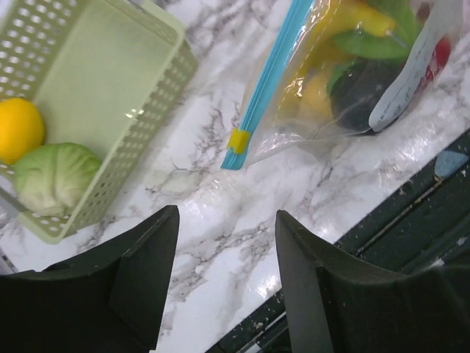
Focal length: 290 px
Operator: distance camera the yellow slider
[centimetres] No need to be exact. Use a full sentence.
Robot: From the viewpoint of this photo, the yellow slider is 18 cm away.
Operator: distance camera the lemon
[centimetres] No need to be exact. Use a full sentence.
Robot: From the viewpoint of this photo, the lemon is 37 cm away.
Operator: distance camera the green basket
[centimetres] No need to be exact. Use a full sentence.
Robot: From the viewpoint of this photo, the green basket is 40 cm away.
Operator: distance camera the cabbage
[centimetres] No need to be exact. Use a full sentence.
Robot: From the viewpoint of this photo, the cabbage is 33 cm away.
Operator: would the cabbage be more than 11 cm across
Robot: No.
